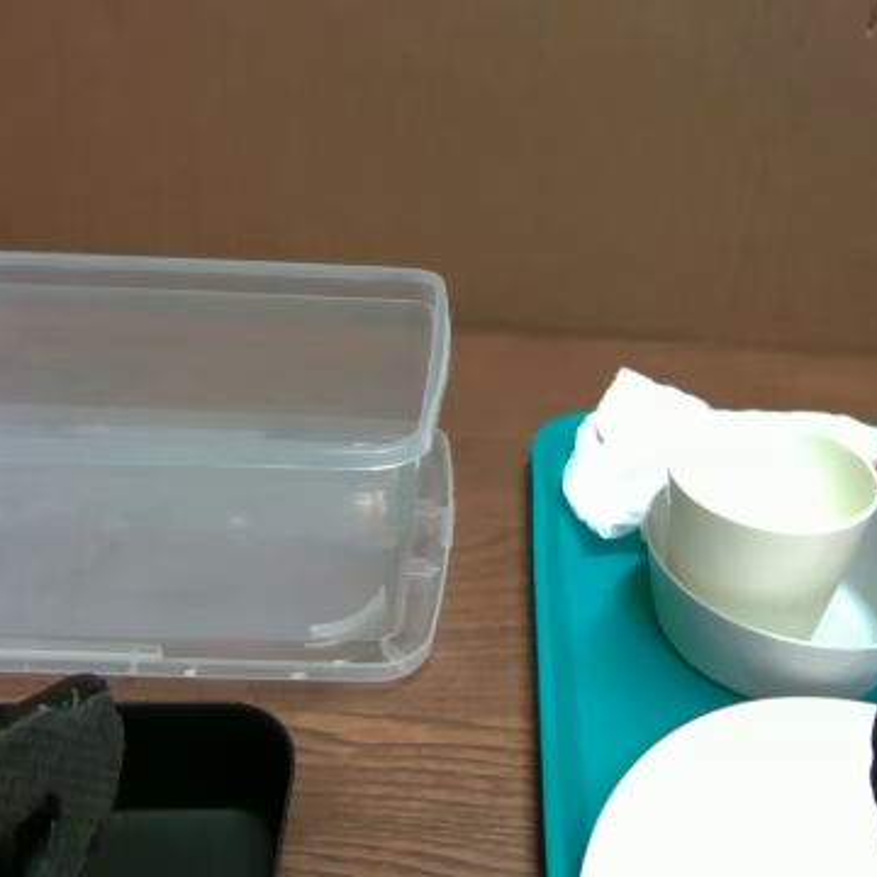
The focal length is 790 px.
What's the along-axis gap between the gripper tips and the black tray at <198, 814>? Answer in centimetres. 10.1
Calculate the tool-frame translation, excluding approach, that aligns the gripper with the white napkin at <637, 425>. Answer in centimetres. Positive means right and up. 7.5, -11.5
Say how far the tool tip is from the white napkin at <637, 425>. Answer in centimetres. 35.8
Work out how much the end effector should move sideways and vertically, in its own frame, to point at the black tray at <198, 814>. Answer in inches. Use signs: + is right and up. -3.8, -5.7
